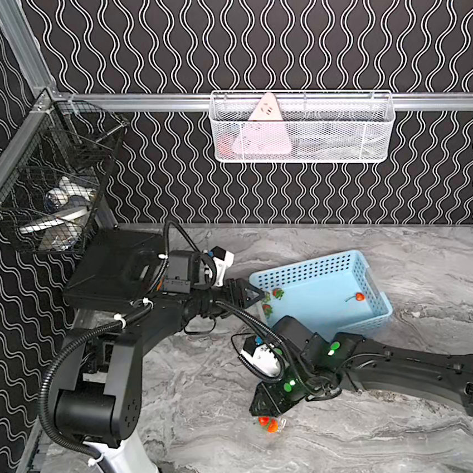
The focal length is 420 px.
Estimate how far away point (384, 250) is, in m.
1.17
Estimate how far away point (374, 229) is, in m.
1.22
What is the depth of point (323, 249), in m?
1.18
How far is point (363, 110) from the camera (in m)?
0.94
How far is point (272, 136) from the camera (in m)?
0.88
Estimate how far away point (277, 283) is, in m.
1.06
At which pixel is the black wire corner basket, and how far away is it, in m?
(58, 166), 1.025 m
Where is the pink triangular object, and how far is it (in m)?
(264, 132), 0.874 m
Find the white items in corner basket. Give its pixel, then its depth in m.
(69, 203), 0.882 m
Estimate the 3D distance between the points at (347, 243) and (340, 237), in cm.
2.9
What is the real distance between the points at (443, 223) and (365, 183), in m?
0.29
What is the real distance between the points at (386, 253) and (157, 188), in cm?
66.9
